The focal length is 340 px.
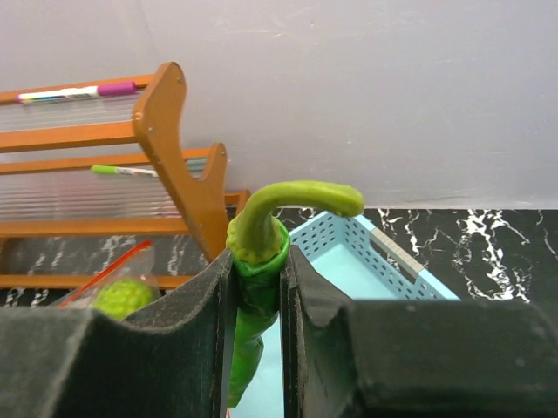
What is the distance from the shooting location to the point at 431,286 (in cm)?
38.0

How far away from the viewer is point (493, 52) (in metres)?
0.379

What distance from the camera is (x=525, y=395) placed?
0.096 feet

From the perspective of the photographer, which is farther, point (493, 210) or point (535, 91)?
point (493, 210)

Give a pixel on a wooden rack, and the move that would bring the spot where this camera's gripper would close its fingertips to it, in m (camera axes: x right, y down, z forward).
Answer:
(174, 131), offset (-0.094, -0.096, 0.184)

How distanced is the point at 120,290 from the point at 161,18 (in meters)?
0.347

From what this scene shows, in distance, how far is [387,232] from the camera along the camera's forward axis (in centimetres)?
53.2

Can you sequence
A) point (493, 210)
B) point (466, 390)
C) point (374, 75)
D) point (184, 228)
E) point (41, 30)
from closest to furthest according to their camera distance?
point (466, 390), point (184, 228), point (374, 75), point (41, 30), point (493, 210)

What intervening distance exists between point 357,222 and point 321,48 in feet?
0.725

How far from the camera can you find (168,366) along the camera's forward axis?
0.056 metres

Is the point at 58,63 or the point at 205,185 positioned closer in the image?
the point at 205,185

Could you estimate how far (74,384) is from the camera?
0.115ft

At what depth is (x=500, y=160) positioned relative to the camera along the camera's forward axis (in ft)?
1.568

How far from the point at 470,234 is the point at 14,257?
30.65 inches

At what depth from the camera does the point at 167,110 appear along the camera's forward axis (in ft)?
1.058

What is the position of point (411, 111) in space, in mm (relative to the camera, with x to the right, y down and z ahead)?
(173, -133, 446)

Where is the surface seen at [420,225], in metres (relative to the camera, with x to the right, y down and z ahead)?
(0.219, 0.020, 0.532)

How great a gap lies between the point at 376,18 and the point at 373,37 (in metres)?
0.019

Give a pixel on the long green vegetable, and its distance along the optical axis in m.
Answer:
(257, 252), 0.118 m
